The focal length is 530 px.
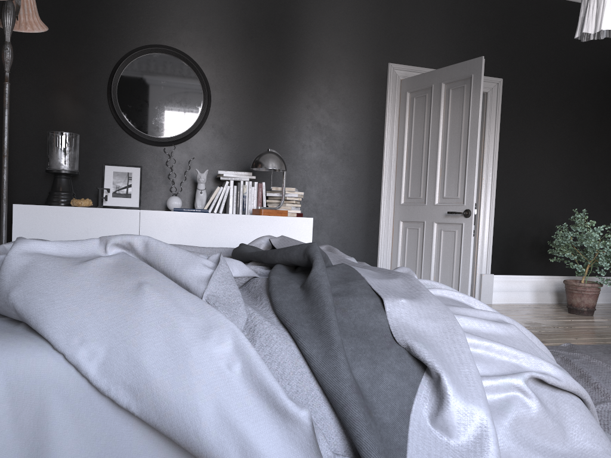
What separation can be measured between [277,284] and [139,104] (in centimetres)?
383

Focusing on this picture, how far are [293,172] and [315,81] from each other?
95 centimetres

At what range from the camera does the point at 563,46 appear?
6124 millimetres

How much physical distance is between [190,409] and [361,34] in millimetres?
4989

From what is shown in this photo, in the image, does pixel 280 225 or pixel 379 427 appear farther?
pixel 280 225

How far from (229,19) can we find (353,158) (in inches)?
71.3

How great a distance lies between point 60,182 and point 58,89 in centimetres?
87

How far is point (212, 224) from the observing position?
4460 millimetres

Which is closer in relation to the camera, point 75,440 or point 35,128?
point 75,440

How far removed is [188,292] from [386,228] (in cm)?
437

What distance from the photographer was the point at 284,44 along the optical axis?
17.1 feet

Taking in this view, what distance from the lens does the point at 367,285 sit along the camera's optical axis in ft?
5.22

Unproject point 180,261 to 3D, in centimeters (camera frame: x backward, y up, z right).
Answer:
(-153, -6, -36)

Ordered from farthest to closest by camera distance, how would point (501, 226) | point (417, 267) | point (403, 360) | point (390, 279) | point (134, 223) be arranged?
point (501, 226), point (417, 267), point (134, 223), point (390, 279), point (403, 360)

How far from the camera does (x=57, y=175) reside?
449cm

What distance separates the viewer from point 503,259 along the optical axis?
6.06 meters

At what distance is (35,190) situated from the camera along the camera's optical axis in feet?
15.3

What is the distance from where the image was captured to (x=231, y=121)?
5.10 metres

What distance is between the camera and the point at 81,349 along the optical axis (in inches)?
48.1

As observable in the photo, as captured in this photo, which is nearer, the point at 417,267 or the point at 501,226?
the point at 417,267

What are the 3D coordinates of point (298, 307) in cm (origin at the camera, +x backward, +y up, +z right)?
(-145, -19, -2)

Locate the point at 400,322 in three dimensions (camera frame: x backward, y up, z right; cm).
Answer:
(-143, -22, 26)

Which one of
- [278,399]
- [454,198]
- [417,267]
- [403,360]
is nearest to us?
[278,399]
